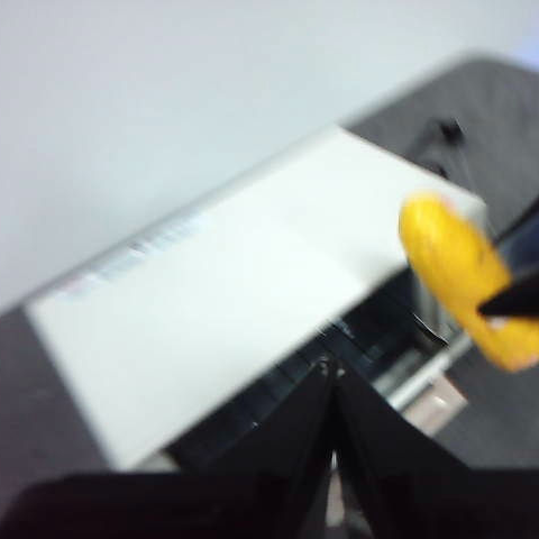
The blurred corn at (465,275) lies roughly 181 millimetres from the fingertips.
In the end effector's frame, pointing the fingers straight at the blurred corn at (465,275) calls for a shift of 73 millimetres to the right and 32 millimetres down.
